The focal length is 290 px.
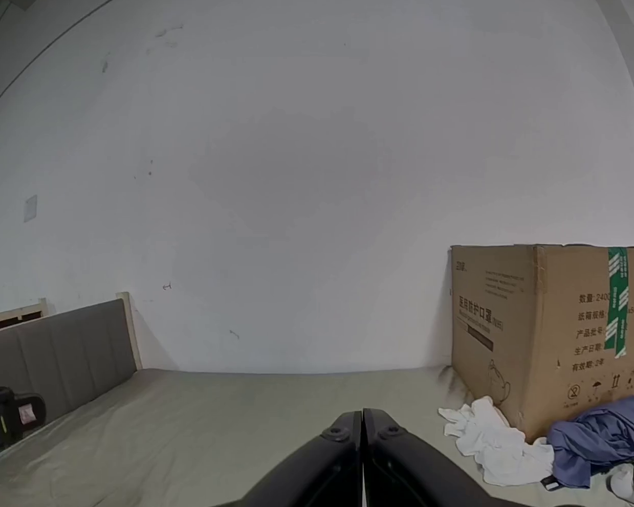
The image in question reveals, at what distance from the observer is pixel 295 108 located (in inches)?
45.85

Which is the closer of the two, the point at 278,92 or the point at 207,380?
the point at 207,380

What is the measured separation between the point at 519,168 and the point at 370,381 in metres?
1.10

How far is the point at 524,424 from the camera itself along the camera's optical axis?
1.525 feet

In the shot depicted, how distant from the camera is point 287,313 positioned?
116.7 cm

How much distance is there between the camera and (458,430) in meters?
0.59

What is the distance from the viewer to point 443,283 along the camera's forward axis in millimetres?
1075

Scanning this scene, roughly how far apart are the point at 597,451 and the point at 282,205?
4.163 feet

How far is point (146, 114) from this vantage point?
1.28m

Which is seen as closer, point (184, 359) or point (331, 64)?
point (331, 64)

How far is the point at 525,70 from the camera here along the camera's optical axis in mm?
1001

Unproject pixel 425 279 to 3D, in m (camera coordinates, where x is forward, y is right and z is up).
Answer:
(1.086, 0.428, -0.099)

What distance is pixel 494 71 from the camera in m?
1.03

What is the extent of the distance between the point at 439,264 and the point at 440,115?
63.9 cm

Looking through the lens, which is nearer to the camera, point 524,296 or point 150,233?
point 524,296

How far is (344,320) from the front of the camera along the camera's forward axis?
1133 millimetres

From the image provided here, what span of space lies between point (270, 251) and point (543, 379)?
102.5 centimetres

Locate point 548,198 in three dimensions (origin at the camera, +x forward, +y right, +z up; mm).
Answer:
(997, 1004, 278)

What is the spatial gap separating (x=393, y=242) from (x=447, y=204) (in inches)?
10.76

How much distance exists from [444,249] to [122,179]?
1.58 m

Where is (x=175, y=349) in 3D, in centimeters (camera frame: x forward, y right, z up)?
(125.2, -69.2, -43.0)
